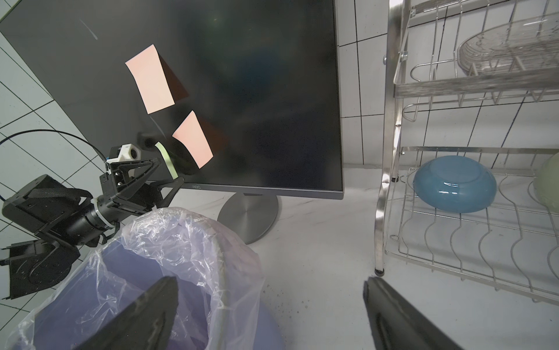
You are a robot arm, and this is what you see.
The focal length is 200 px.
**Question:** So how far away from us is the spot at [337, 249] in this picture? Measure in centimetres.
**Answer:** approx. 43.2 cm

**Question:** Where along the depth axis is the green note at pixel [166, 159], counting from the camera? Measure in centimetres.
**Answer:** approx. 42.0 cm

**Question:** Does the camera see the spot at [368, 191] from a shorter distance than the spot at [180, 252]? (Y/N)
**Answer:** N

